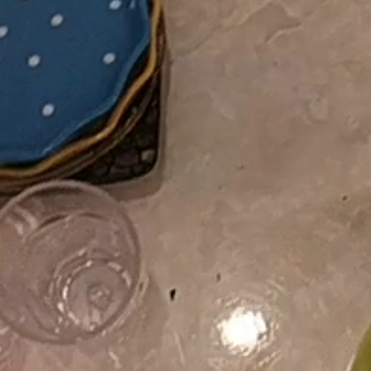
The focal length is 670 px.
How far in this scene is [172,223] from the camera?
1.390 ft

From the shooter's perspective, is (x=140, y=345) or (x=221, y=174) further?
(x=221, y=174)

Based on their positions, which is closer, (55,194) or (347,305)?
(347,305)

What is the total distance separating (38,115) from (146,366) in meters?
0.161

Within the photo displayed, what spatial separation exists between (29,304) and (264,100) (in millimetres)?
206

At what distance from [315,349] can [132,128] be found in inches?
6.92

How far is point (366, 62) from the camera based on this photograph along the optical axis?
451 millimetres

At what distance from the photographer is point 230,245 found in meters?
0.414

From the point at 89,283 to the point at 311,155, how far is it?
0.165 m

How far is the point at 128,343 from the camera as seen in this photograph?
0.399m

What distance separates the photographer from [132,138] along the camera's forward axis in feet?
1.383

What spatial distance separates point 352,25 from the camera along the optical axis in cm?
46.2

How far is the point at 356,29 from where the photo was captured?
462mm

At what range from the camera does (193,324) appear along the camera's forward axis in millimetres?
400

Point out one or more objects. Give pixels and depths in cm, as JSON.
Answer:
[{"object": "black square plate", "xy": [140, 149], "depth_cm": 41.7}, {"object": "blue-dotted plate", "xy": [8, 36], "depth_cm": 42.0}]

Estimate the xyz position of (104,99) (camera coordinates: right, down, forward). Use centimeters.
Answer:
(-4.9, -5.1, 39.7)

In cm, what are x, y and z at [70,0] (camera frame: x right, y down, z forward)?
(-7.9, -12.0, 43.0)

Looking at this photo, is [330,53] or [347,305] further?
[330,53]
